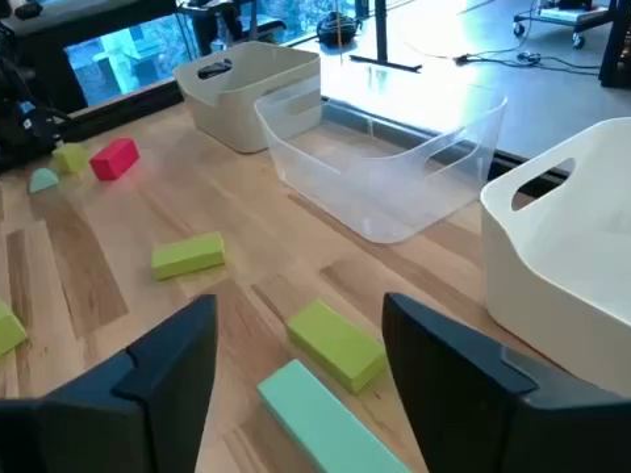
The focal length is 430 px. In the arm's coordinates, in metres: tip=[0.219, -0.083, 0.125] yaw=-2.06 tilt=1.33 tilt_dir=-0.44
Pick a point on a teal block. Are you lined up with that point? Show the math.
Teal block: at (342, 446)
Spot straight below the gripper: below the image
Offset right in the image ~ 0.001 m
Offset up in the image ~ 0.034 m
Image right, in the arm's axes = (cos(yaw), sin(yaw)) = (cos(-2.06), sin(-2.06)) = (-0.470, -0.883)
Image up, in the arm's axes = (-sin(yaw), cos(yaw)) = (0.883, -0.470)
Move = offset right * image right + offset up * image up = 0.001 * (-0.470, -0.883) + 0.034 * (0.883, -0.470) = (0.030, -0.017) m
Target = tip + move = (0.219, -0.083) + (0.030, -0.017) = (0.249, -0.100) m
Length of the move = sqrt(0.030**2 + (-0.017)**2) = 0.034 m
Lined up (within 0.02 m)? 0.034 >= 0.02, so no
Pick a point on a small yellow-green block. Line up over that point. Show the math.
Small yellow-green block: at (191, 255)
Spot straight below the gripper: below the image
Offset right in the image ~ -0.098 m
Offset up in the image ~ 0.206 m
Image right, in the arm's axes = (cos(yaw), sin(yaw)) = (cos(-2.06), sin(-2.06)) = (-0.470, -0.883)
Image up, in the arm's axes = (-sin(yaw), cos(yaw)) = (0.883, -0.470)
Move = offset right * image right + offset up * image up = -0.098 * (-0.470, -0.883) + 0.206 * (0.883, -0.470) = (0.228, -0.010) m
Target = tip + move = (0.219, -0.083) + (0.228, -0.010) = (0.447, -0.093) m
Length of the move = sqrt(0.228**2 + (-0.010)**2) = 0.228 m
Lined up before moving (within 0.02 m)? 0.228 >= 0.02, so no
